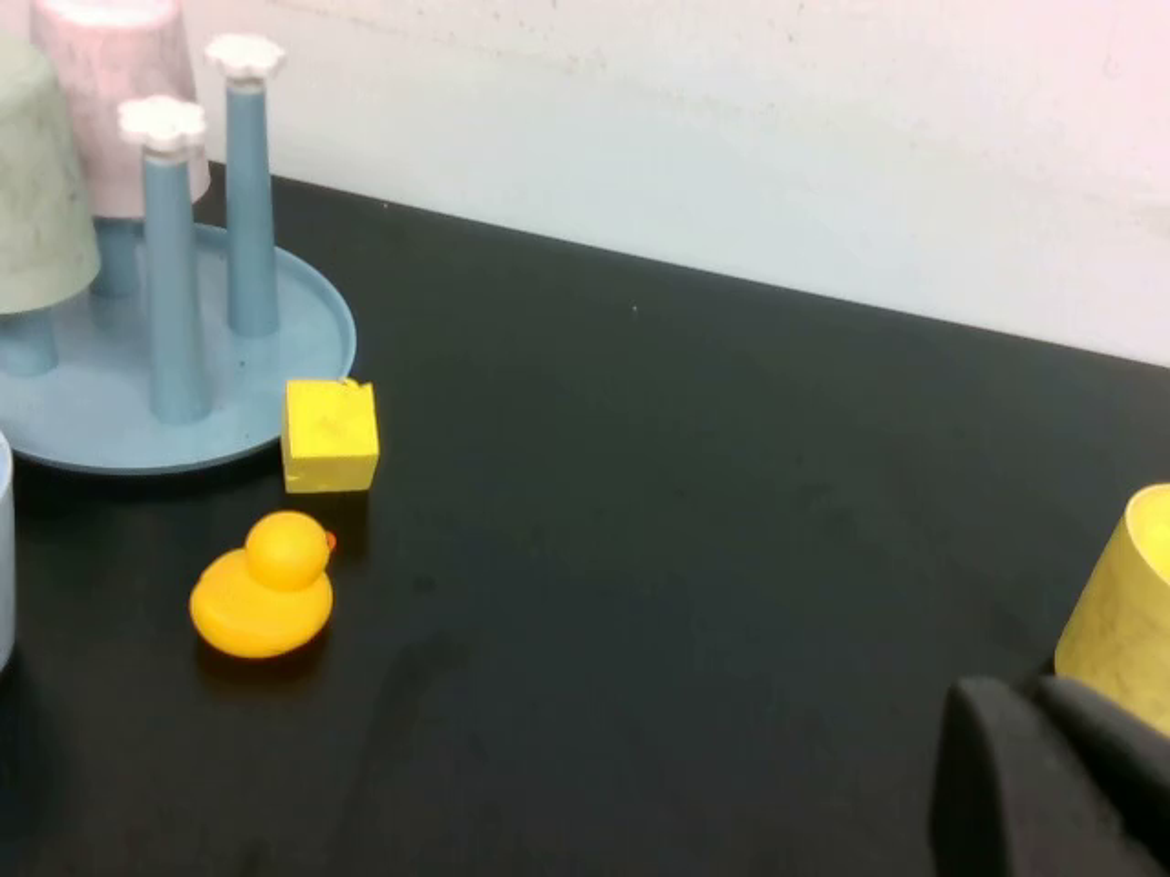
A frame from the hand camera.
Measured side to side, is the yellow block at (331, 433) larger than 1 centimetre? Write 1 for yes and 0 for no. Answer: 1
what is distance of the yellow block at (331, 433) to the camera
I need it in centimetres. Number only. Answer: 38.6
